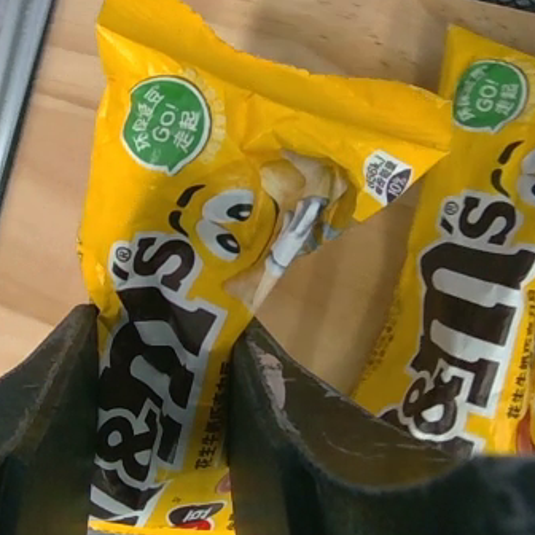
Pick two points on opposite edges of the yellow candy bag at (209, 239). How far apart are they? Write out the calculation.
True size ≈ 9.1 cm
Edges: (94, 526), (280, 65)
Size in the image = √((280 − 94)² + (526 − 65)²) = 497 px
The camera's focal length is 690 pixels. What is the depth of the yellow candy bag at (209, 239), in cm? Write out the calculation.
Depth = focal length × true size ÷ size in the image = 690 × 9.1 ÷ 497 = 12.6 cm
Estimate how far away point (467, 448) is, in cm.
13.8
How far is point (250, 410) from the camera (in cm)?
9.2
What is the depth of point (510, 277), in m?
0.134
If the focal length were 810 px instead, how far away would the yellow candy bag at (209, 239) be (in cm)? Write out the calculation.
Depth = focal length × true size ÷ size in the image = 810 × 9.1 ÷ 497 = 14.8 cm
